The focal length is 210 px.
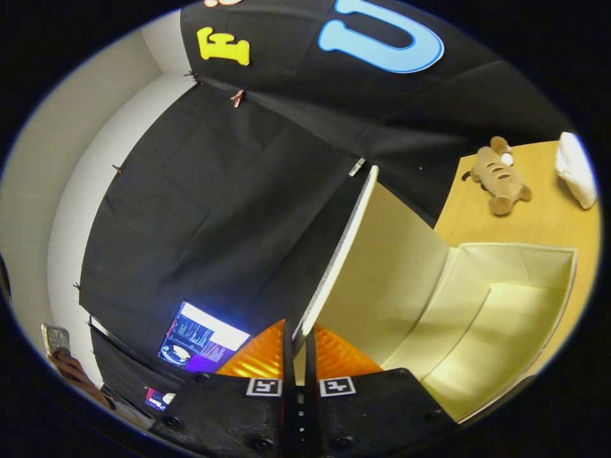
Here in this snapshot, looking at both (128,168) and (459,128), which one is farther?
(128,168)

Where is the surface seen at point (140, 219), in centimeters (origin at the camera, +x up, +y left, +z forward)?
(6.5, 83.5, 82.3)

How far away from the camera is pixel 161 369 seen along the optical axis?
2.493 feet

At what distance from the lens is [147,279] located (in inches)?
31.12

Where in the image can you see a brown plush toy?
[498,175]

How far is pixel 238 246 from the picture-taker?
85.2cm

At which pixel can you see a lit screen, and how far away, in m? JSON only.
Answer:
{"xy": [203, 340], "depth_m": 0.687}

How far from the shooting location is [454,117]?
435 millimetres

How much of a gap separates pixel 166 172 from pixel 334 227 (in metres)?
0.901

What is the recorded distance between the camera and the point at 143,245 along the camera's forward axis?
0.809 meters

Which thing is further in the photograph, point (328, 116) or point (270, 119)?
point (270, 119)

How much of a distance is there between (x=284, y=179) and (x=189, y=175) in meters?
0.476

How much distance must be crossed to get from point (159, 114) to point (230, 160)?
2.489 feet

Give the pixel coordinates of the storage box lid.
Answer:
(381, 267)

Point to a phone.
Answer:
[55, 338]

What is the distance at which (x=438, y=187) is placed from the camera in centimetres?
79.2

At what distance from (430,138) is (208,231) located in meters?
1.015

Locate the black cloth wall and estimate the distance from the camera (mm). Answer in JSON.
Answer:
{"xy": [219, 191], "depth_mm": 876}

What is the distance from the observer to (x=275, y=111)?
3.053ft

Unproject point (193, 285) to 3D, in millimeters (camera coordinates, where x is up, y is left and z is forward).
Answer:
(-291, 504, 815)

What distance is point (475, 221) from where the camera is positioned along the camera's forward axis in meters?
0.402
